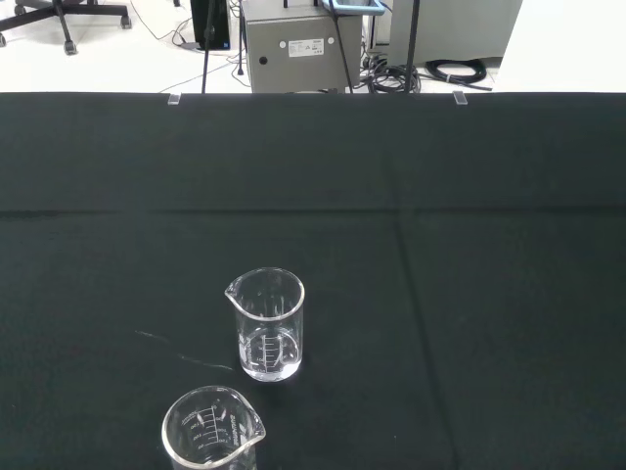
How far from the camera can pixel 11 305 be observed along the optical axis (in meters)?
0.67

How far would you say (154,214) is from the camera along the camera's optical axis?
797 millimetres

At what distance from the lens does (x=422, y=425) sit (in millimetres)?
565

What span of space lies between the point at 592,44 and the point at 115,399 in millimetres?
1245

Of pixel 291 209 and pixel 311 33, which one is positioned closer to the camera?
pixel 291 209

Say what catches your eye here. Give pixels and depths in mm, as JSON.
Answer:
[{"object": "pale floor", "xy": [148, 50], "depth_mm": 2799}, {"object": "grey metal cabinet", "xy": [298, 44], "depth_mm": 2183}]

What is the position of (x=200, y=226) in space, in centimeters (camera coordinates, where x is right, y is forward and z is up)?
(-15.1, 78.1, 1.2)

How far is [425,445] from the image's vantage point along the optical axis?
550mm

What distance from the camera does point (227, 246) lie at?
0.75 meters

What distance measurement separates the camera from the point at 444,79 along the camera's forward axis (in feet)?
8.71

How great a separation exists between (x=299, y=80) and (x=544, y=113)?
4.503 feet

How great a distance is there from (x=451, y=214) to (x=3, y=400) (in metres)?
0.57

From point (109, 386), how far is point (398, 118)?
0.64 meters

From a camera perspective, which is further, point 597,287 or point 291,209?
point 291,209

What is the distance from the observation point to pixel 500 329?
2.156 feet

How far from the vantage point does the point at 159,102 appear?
1.03m

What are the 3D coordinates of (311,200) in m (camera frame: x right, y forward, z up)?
(-0.006, 0.830, 0.050)

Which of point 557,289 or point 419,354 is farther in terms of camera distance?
point 557,289
